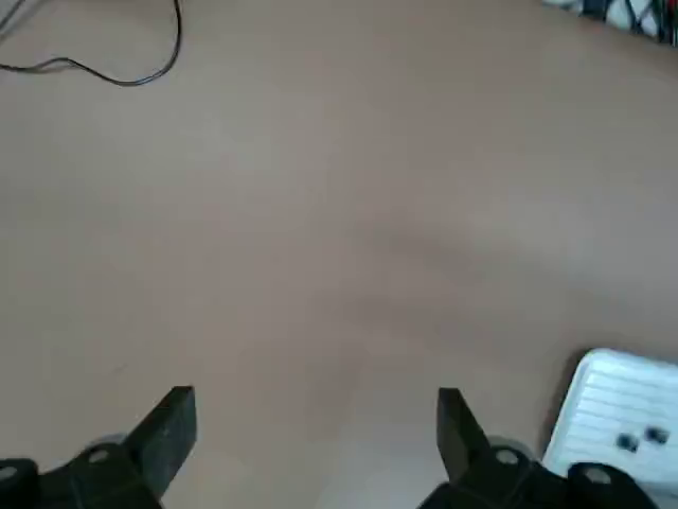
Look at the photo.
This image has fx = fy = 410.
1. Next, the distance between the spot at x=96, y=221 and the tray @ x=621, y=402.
~0.745 metres
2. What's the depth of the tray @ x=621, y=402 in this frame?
~0.566 metres
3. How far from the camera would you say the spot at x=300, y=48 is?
~0.491 metres
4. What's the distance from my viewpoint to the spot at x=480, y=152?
~0.514 metres
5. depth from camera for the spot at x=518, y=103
~0.505 metres
